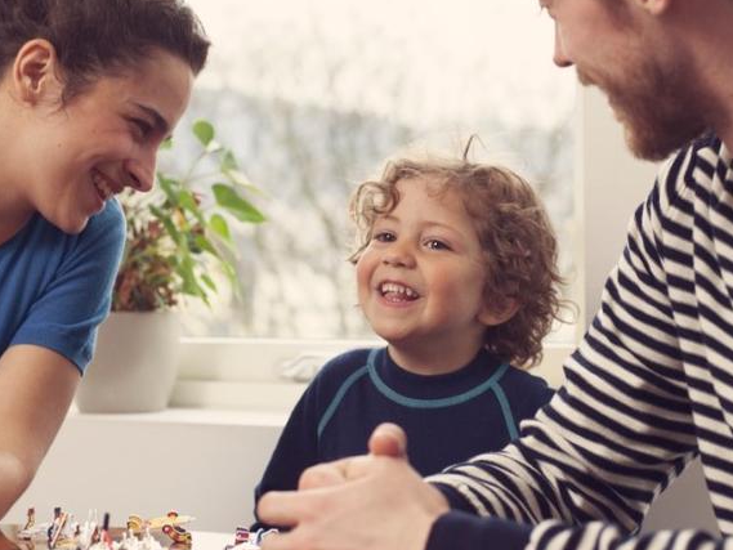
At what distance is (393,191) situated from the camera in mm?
2274

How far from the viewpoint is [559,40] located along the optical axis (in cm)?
125

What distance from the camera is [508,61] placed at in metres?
2.64

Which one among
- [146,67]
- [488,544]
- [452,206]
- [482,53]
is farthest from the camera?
[482,53]

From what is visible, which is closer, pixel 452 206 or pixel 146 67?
pixel 146 67

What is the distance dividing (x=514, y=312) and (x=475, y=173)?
8.9 inches

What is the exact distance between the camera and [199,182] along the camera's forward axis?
2788mm

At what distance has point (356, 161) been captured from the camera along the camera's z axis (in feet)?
9.00

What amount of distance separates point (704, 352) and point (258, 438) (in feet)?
4.11

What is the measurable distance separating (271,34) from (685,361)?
1.65m

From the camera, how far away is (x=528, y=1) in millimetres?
2615

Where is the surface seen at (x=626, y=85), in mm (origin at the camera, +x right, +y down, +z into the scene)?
(217, -158, 1223)

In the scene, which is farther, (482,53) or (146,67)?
(482,53)

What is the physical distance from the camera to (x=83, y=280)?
5.85ft

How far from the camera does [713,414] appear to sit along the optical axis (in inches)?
50.3

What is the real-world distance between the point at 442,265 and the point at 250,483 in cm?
50

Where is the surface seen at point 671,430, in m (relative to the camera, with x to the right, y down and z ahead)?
(0.28, 0.14, 1.36)

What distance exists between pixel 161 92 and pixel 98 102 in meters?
0.08

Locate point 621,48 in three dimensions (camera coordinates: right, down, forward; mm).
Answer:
(210, -187, 1210)

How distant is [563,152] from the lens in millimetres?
2579

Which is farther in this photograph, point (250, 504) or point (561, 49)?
point (250, 504)

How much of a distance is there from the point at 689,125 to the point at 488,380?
1.01 meters

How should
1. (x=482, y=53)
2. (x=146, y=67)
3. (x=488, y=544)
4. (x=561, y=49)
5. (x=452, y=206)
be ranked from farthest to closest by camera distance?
(x=482, y=53)
(x=452, y=206)
(x=146, y=67)
(x=561, y=49)
(x=488, y=544)
